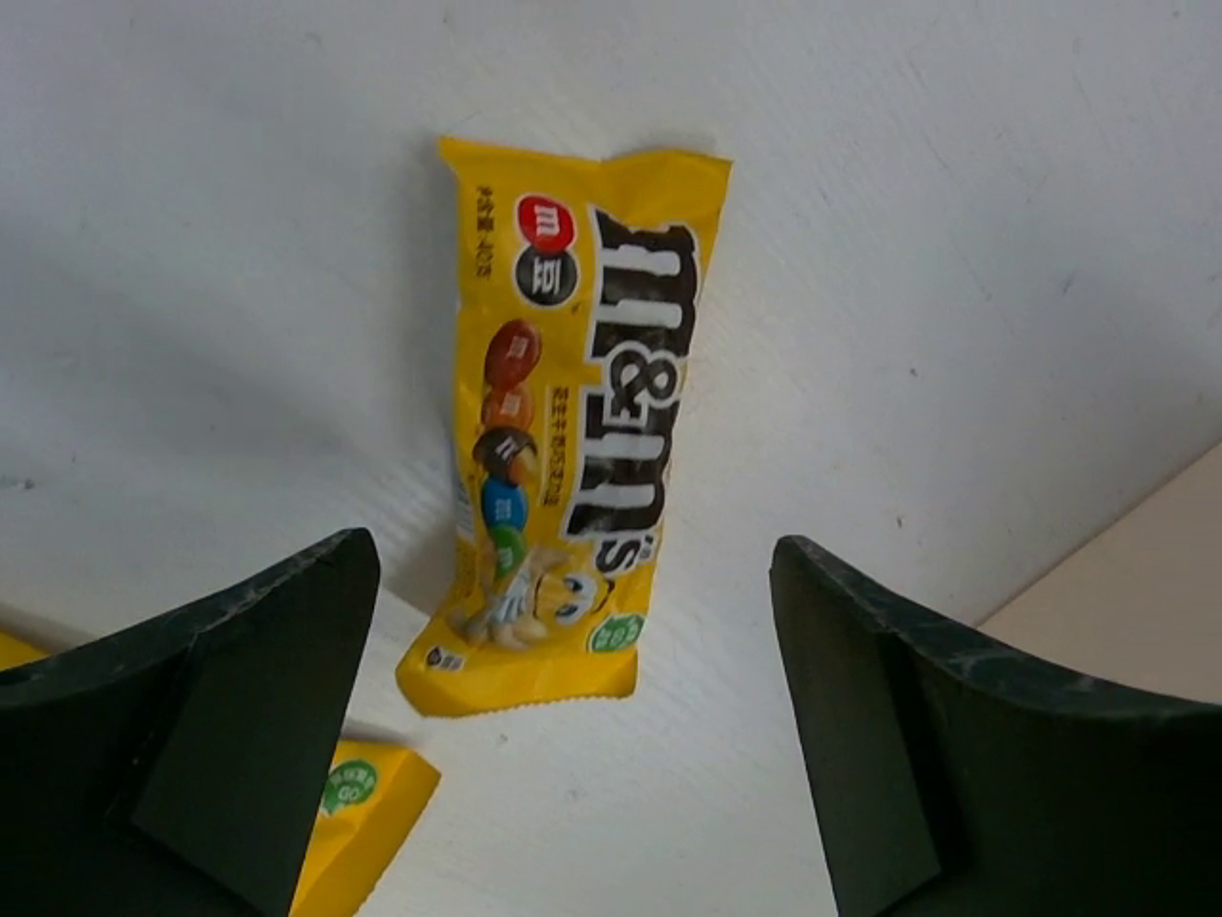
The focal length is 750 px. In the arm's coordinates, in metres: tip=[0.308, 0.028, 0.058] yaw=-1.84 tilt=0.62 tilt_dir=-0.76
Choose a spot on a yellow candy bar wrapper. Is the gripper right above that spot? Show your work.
Yellow candy bar wrapper: pixel (575, 423)
Where the gripper would land: (549, 518)
Gap right in the picture ≈ 0.008 m
Gap up in the picture ≈ 0.021 m
Picture right, in the arm's axes = (cos(yaw), sin(yaw)) = (cos(-1.84), sin(-1.84)) = (-0.266, -0.964)
Picture up, in the arm's axes = (-sin(yaw), cos(yaw)) = (0.964, -0.266)
Move = gap right × picture right + gap up × picture up = 0.008 × (-0.266, -0.964) + 0.021 × (0.964, -0.266) = (0.018, -0.013) m
Target = tip + move = (0.308, 0.028) + (0.018, -0.013) = (0.326, 0.015) m
Distance to move = √(0.018² + (-0.013)²) = 0.022 m
Lined up (within 0.02 m)? 0.022 ≥ 0.02, so no
